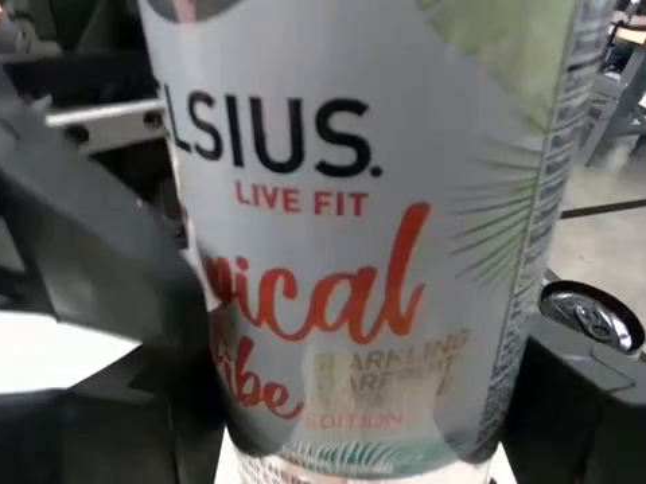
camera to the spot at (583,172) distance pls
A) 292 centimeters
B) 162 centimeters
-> A
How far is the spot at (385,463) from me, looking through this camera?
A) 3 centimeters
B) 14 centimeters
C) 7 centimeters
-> C
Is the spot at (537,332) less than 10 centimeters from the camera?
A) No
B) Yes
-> B
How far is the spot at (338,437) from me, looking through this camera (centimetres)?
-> 7 centimeters
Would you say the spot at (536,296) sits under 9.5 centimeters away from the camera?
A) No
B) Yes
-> B
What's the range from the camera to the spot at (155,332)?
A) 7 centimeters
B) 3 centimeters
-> A
